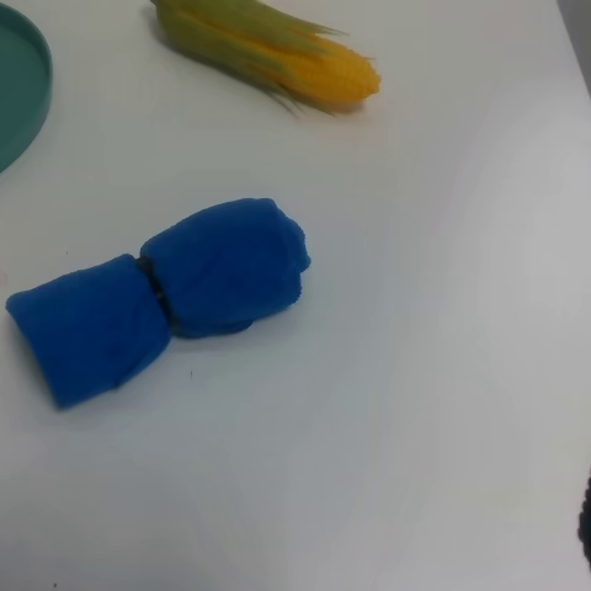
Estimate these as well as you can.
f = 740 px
in my own camera frame should I move up or down so I'm pointing straight at the corn cob near [272, 56]
Answer in a sentence. -> That's a move up.
Which way must you shift to be aligned with the blue cloth near [161, 297]: left or right? Tell me briefly. -> left
What's the remaining forward stroke to the corn cob near [272, 56]? Tell me briefly. -> About 432 millimeters.
